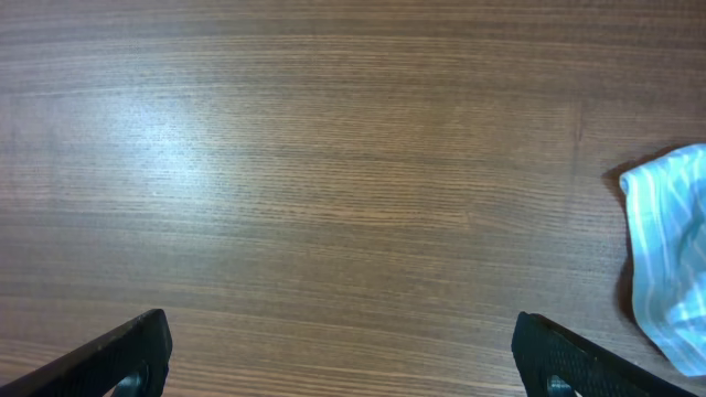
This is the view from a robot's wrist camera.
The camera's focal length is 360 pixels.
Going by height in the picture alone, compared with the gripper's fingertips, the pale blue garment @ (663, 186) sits higher.
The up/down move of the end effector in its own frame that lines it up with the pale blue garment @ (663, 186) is 2.7 cm down.
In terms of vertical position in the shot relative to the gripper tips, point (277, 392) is further down.
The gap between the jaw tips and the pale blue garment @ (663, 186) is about 27.8 cm.
